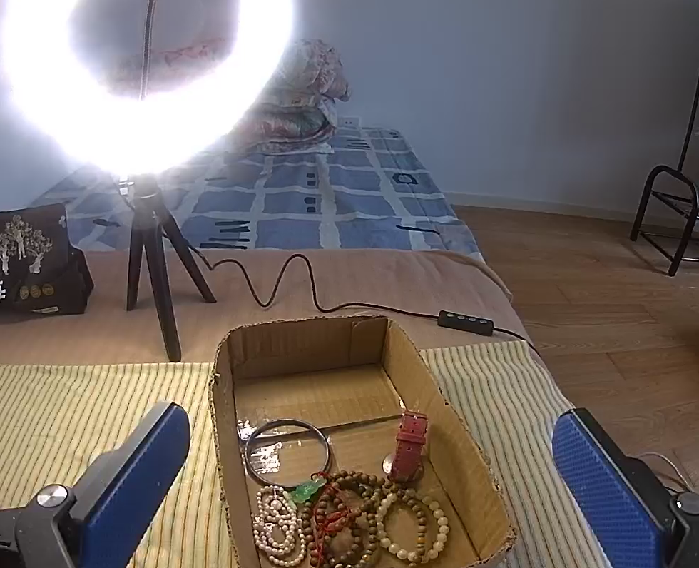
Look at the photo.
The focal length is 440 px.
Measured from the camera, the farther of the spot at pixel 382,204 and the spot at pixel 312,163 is the spot at pixel 312,163.
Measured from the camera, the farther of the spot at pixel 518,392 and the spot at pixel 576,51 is the spot at pixel 576,51.
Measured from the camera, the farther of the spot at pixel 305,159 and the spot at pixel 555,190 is the spot at pixel 555,190.
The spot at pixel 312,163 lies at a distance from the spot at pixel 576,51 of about 127.6 centimetres.
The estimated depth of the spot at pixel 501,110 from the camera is 161.4 centimetres.
